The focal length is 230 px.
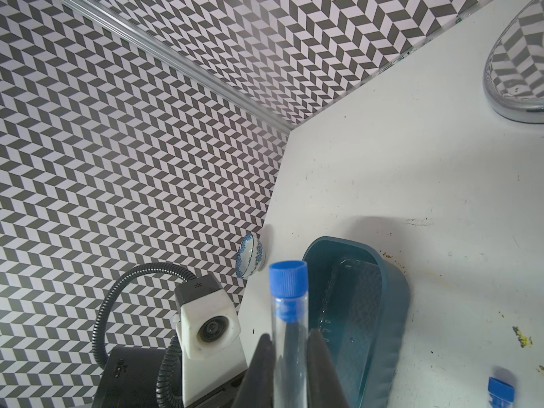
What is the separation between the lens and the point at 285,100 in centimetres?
67.5

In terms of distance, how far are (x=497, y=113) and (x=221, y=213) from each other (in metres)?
0.623

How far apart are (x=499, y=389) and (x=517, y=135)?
0.222m

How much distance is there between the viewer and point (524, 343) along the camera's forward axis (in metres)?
0.176

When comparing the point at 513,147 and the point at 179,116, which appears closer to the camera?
the point at 513,147

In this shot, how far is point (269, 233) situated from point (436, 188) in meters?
0.430

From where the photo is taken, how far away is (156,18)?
1.860 ft

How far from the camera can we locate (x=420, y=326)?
9.63 inches

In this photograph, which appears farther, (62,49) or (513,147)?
(62,49)

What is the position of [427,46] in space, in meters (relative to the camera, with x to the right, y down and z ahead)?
(0.252, -0.238, 0.375)

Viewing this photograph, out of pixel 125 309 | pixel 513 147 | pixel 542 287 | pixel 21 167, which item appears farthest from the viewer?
pixel 125 309

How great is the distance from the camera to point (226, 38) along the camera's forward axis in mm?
548

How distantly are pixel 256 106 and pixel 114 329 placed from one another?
71.4 centimetres

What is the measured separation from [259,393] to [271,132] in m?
0.772

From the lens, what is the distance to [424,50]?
377mm

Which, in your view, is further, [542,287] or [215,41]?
[215,41]

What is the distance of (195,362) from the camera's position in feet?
0.515

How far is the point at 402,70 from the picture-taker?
399 millimetres

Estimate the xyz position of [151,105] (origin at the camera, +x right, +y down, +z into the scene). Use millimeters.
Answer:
(-326, -249, 636)

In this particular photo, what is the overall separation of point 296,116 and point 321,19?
29.2cm

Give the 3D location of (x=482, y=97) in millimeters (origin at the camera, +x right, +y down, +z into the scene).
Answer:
(251, -119, 273)

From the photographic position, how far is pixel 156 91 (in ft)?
2.106

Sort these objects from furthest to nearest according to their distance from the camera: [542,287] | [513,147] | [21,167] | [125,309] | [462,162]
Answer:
[125,309] → [21,167] → [462,162] → [513,147] → [542,287]
